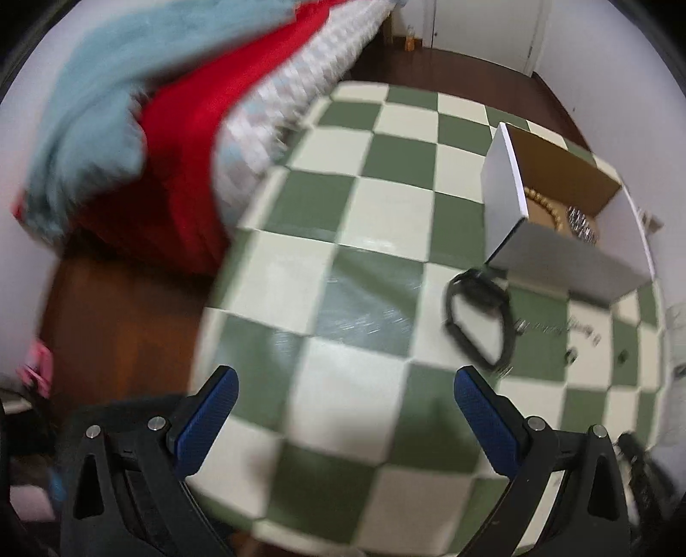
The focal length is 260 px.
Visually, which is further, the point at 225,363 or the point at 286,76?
the point at 286,76

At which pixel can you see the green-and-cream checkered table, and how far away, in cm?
[343, 266], 21.2 cm

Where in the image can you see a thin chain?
(558, 328)

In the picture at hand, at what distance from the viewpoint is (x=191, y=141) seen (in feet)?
0.812

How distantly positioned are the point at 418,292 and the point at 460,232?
73 millimetres

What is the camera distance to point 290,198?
242 mm

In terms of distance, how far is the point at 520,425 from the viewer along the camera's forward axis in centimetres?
6.2

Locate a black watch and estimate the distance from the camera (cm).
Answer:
[478,317], 18.9 cm

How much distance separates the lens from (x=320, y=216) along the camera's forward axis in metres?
0.232

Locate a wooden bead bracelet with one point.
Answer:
[547,206]

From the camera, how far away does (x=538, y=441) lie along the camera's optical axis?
0.173 feet

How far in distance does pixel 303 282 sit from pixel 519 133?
24.5 cm

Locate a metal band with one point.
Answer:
[581,225]

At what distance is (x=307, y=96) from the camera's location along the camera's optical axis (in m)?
0.340

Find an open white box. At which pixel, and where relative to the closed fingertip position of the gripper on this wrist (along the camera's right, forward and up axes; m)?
[540,240], offset (0.137, 0.014, 0.070)

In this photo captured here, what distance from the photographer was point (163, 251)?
449mm

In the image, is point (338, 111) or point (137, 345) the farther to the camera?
point (137, 345)

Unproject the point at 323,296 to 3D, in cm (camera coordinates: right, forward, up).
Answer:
(-1.7, 20.5, -0.4)

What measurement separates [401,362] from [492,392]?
0.340ft

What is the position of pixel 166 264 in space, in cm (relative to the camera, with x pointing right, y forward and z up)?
(-41.6, 51.1, 6.1)

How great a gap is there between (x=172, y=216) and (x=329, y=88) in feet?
1.188

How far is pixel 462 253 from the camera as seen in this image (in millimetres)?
209

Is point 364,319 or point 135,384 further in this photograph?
point 135,384
